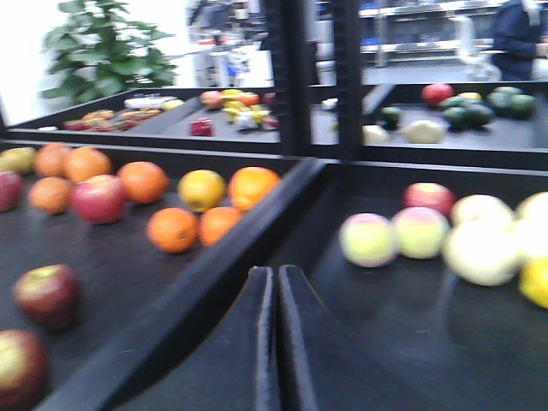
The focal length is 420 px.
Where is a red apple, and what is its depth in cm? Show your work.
Location: (46, 291)
Endpoints: (42, 267), (54, 330)
Apparent span = √((54 - 42)² + (330 - 267)²) = 64 px
Physical span ≈ 8.0 cm
Depth = focal length × physical span / apparent span = 420 × 8.0 / 64 = 52.5 cm
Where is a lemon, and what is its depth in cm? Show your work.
Location: (533, 280)
Endpoints: (533, 259), (533, 301)
Apparent span = 301 - 259 = 42 px
Physical span ≈ 5.1 cm
Depth = focal length × physical span / apparent span = 420 × 5.1 / 42 = 51.0 cm
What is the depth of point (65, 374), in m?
0.483
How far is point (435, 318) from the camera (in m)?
0.516
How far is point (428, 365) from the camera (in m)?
0.452
